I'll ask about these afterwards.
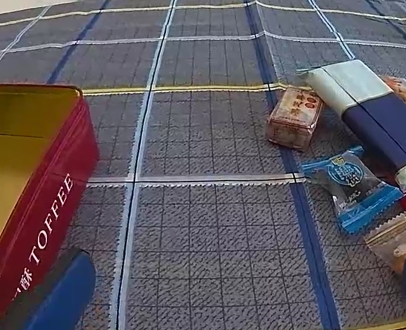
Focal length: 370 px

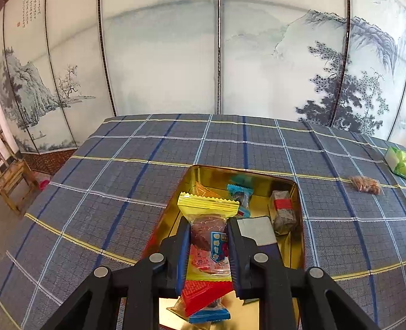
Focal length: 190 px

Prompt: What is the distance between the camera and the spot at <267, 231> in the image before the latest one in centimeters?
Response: 20.7 centimetres.

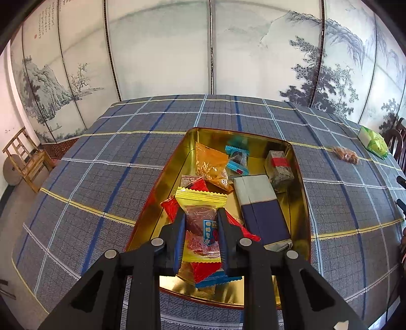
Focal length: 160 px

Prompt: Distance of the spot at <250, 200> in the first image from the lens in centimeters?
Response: About 22.5 centimetres from the camera.

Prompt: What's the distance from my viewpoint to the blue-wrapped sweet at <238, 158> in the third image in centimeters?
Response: The blue-wrapped sweet at <238, 158> in the third image sits about 23.8 centimetres away.

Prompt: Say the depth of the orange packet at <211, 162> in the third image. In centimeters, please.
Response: About 21.4 centimetres.

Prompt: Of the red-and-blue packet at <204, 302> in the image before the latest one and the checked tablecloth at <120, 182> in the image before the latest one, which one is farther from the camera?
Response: The checked tablecloth sits farther back.

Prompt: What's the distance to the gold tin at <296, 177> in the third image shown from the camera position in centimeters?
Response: Somewhere near 18.9 centimetres.

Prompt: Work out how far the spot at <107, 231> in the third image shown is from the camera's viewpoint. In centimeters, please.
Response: Close to 18.2 centimetres.

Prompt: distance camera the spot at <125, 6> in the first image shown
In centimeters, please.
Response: The camera is 49.0 centimetres from the spot at <125, 6> in the first image shown.

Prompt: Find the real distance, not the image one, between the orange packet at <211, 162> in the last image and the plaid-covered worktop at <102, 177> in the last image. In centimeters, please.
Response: Somewhere around 20.8 centimetres.

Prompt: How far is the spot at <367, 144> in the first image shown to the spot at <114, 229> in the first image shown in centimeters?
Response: Roughly 16.9 centimetres.

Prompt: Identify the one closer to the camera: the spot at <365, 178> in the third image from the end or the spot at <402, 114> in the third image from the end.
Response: The spot at <365, 178> in the third image from the end, it seems.

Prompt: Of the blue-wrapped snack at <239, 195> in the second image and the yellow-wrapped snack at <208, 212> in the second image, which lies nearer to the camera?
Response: I'd say the yellow-wrapped snack.

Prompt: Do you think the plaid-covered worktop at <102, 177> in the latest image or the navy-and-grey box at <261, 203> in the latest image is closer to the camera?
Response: The navy-and-grey box, I think.

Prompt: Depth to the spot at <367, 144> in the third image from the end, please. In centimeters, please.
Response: Estimated at 22.3 centimetres.

